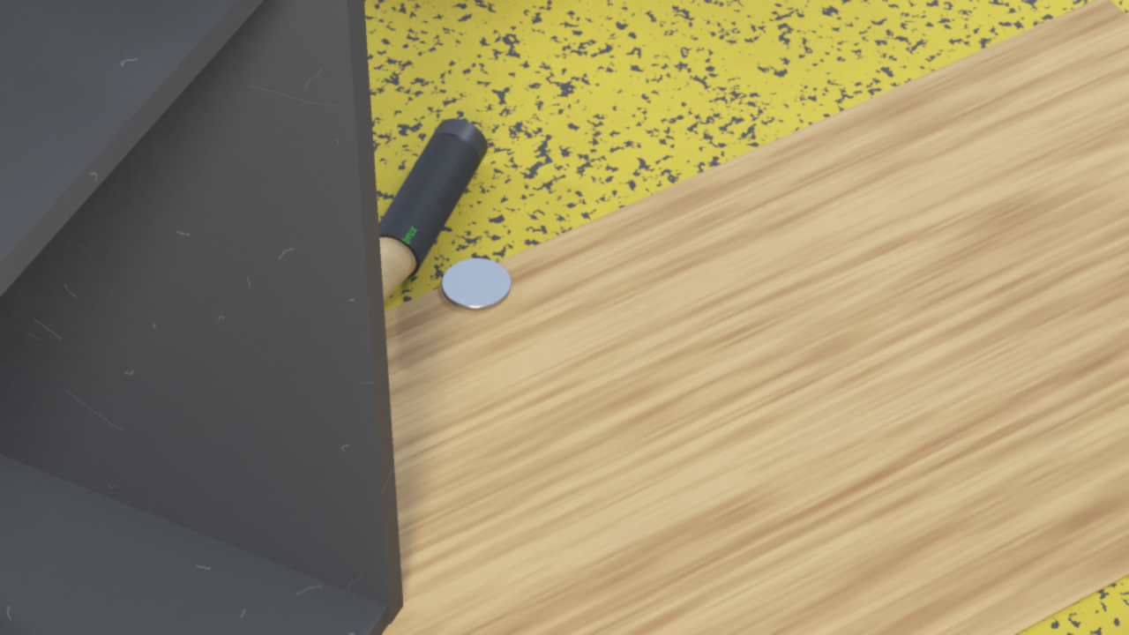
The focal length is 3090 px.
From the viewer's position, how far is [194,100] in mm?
758

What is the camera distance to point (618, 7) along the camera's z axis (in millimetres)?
1061

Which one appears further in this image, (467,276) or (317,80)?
(467,276)

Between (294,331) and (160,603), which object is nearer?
(294,331)

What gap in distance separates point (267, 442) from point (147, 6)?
0.679ft

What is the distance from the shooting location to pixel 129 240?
808 millimetres

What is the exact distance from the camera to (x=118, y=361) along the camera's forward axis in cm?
84.6

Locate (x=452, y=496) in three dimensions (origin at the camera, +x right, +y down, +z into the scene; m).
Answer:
(-0.033, 0.052, 0.903)

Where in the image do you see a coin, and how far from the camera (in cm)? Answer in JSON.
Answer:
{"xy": [476, 284], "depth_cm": 96.3}

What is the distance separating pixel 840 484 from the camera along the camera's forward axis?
0.906 metres

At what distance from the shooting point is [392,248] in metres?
0.954

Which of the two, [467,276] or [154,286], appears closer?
[154,286]

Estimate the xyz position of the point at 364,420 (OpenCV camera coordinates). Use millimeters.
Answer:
(-52, 27, 812)

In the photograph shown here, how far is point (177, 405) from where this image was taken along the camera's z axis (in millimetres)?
847

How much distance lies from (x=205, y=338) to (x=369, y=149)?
0.324 ft

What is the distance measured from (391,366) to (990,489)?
0.184m

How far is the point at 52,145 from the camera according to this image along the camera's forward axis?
62.7 centimetres

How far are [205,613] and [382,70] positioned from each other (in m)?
0.245
